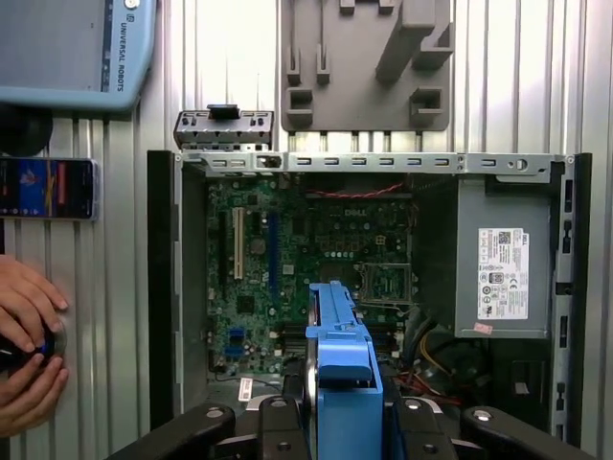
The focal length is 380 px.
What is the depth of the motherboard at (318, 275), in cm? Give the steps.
Physical size ≈ 24.6 cm
Edges: (207, 275), (411, 275)
Apparent size = 411 - 207 = 204 px
Distance = focal length × physical size / apparent size = 380 × 24.6 / 204 = 45.8 cm
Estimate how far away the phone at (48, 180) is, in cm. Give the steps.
Physical size ≈ 7.6 cm
Edges: (48, 219), (49, 158)
Apparent size = √((49 - 48)² + (219 - 158)²) = 61 px
Distance = focal length × physical size / apparent size = 380 × 7.6 / 61 = 47.3 cm
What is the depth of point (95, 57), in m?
0.445
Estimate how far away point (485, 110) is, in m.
0.470
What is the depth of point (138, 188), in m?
0.482
